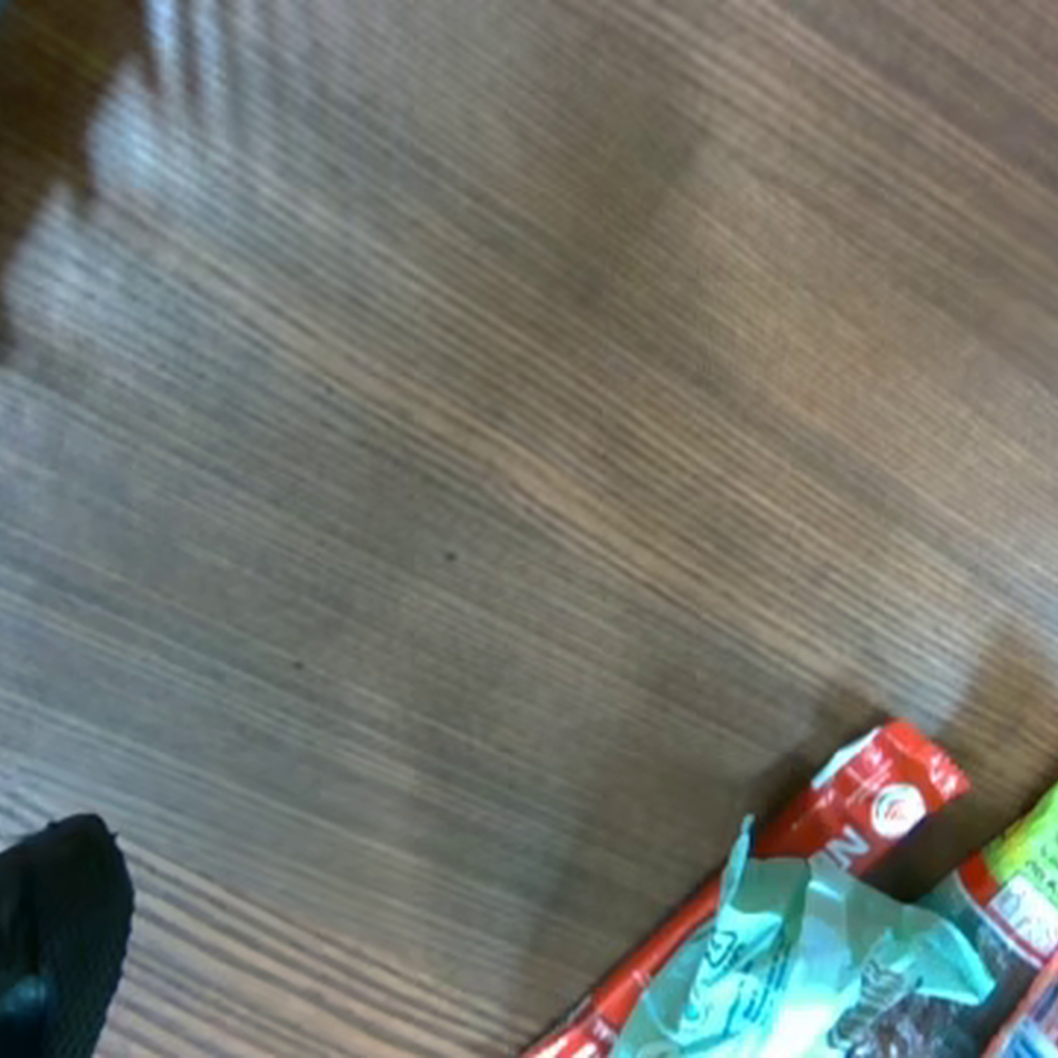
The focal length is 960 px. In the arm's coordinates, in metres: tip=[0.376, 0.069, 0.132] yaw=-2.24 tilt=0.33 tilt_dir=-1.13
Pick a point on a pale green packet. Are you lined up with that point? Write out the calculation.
Pale green packet: pixel (774, 985)
Where the gripper would land: (514, 570)
Error right in the image ~ 0.054 m
Error up in the image ~ -0.086 m
Image right, in the arm's axes = (cos(yaw), sin(yaw)) = (cos(-2.24), sin(-2.24)) = (-0.620, -0.784)
Image up, in the arm's axes = (-sin(yaw), cos(yaw)) = (0.784, -0.620)
Move = error right * image right + error up * image up = 0.054 * (-0.620, -0.784) + (-0.086) * (0.784, -0.620) = (-0.101, 0.011) m
Target = tip + move = (0.376, 0.069) + (-0.101, 0.011) = (0.275, 0.080) m
Length of the move = sqrt((-0.101)**2 + 0.011**2) = 0.102 m
Lined up (within 0.02 m)? 0.102 >= 0.02, so no
